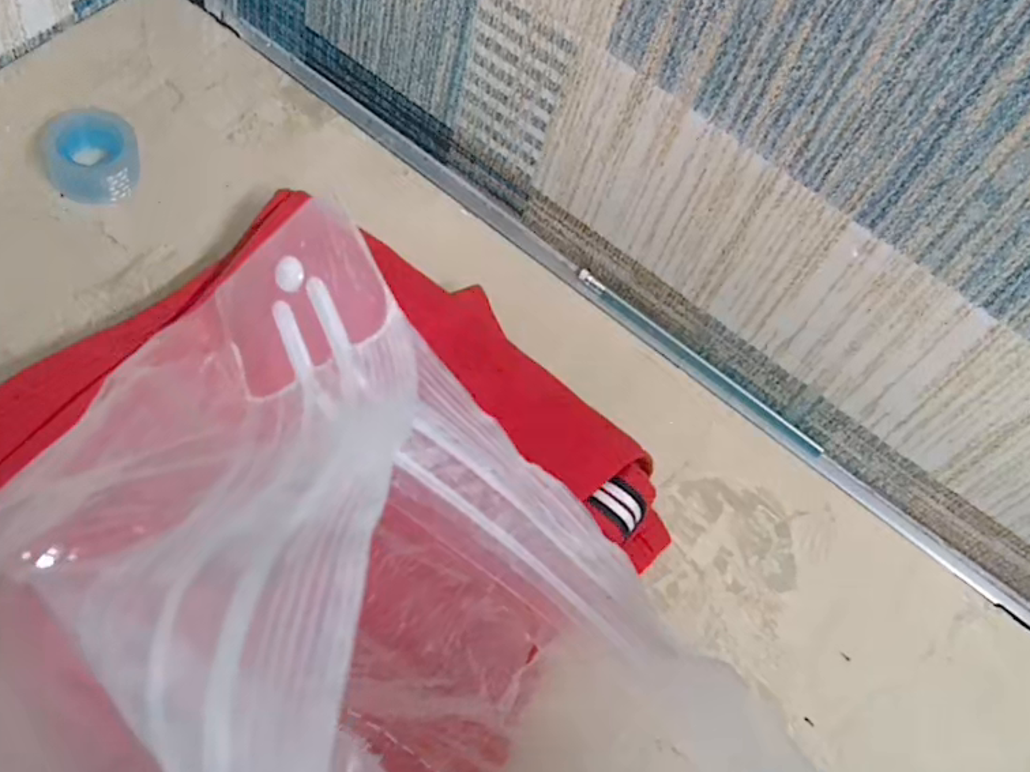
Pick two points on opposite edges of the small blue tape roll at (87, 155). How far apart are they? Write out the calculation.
Actual size ≈ 5.4 cm
Edge pixels: (40, 157), (139, 157)
Apparent size = 139 − 40 = 99 px
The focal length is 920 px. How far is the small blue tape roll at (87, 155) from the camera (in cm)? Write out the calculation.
Distance = focal length × actual size ÷ apparent size = 920 × 5.4 ÷ 99 = 50.2 cm
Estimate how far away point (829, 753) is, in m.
0.439
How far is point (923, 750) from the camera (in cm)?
44.8
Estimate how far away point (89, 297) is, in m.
0.495
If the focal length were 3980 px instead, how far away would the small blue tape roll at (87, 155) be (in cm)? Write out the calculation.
Distance = focal length × actual size ÷ apparent size = 3980 × 5.4 ÷ 99 = 217.1 cm
